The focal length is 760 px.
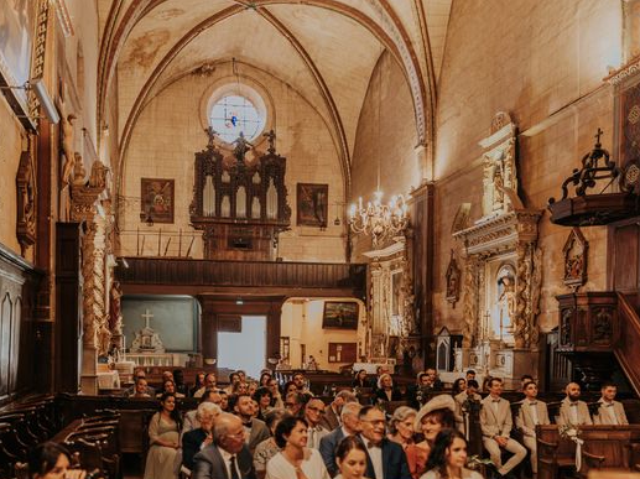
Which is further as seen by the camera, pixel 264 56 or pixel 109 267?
pixel 264 56

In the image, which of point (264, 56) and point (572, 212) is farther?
point (264, 56)

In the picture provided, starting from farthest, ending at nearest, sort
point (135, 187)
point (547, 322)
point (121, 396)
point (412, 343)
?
1. point (135, 187)
2. point (412, 343)
3. point (547, 322)
4. point (121, 396)

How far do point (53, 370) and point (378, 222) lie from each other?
9.79m

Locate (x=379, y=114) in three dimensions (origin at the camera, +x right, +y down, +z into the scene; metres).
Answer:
(1.96, -4.12, 25.02)

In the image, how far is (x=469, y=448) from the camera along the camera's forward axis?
9.82 meters

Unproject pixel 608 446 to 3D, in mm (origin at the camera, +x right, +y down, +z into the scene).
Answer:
(2977, 2134, 7791)

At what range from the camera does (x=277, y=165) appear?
27.9m

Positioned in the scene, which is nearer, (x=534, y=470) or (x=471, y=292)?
(x=534, y=470)

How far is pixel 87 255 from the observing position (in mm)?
13344

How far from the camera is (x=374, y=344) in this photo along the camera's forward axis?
23317mm

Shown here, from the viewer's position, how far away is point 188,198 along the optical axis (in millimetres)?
27909

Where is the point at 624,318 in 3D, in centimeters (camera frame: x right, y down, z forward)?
(409, 106, 1017)

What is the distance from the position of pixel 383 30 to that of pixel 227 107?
9718mm

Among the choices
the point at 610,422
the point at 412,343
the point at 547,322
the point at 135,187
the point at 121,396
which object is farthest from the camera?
the point at 135,187

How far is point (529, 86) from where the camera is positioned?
1436 cm

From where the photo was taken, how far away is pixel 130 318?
2548 centimetres

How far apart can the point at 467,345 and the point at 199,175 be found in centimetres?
1429

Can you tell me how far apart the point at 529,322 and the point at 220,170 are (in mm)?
16150

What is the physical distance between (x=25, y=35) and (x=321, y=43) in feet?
61.3

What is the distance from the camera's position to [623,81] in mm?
11192

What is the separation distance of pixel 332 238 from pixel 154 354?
8447 mm

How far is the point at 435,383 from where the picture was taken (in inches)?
533
